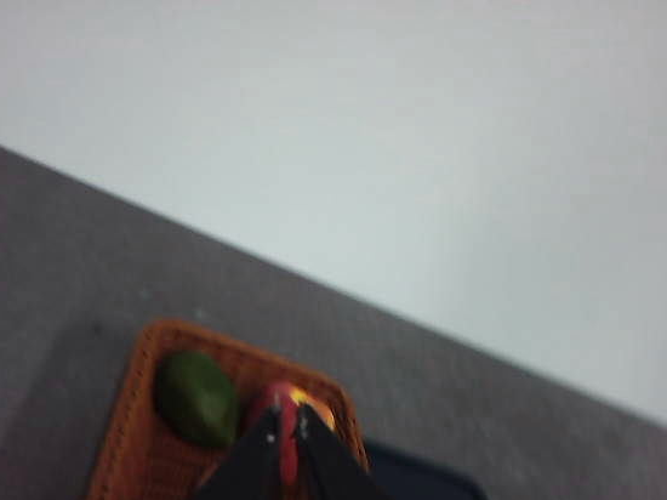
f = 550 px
Wider than 30 mm? I mean the green fruit seen at column 197, row 399. Yes
I'd like the distance from the camera to the basket seen at column 148, row 470. 396 mm
